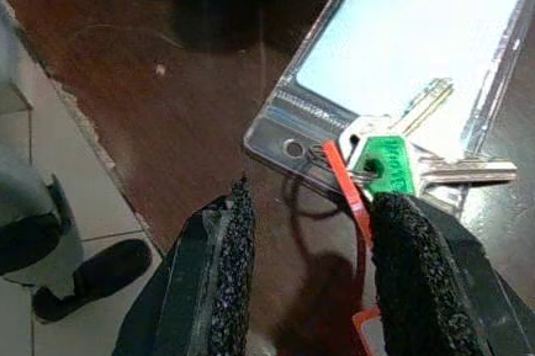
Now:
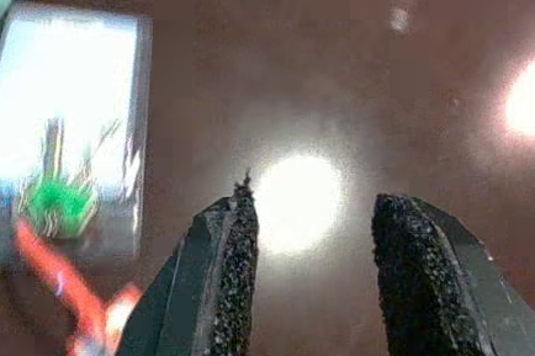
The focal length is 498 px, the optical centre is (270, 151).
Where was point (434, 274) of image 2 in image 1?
on the gripper
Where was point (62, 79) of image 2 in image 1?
[420, 24]
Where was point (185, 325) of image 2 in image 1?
on the gripper
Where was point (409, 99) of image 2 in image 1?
out of view
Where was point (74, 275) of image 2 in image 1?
hidden
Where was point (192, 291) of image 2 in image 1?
on the gripper
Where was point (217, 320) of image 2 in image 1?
on the gripper
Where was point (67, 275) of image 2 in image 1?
hidden
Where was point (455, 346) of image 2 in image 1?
on the gripper
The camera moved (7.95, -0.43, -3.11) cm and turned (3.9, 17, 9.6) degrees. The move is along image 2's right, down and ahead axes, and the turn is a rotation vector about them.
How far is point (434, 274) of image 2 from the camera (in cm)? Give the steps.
Match in image 1: it moves with the camera, so can't triangulate
Depth ≈ 8.1 cm
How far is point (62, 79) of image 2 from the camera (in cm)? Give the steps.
Match in image 1: (420, 24)
Lens distortion: small
With the camera's turn undone = (420, 24) rotated by (-3.9, -17, -9.6) degrees = (248, 54)
Shift in x = 248 − 62 = 186 px
Pixels from centre = 248 − 270 = -22 px
Depth = (focal length × move right − pixels from centre × move ahead) / shift = (498 × 7.95 − (-22) × (-3.11)) / 186 = (3959.1 − 68.42) / 186 = 3890.68 / 186 = 20.9 cm
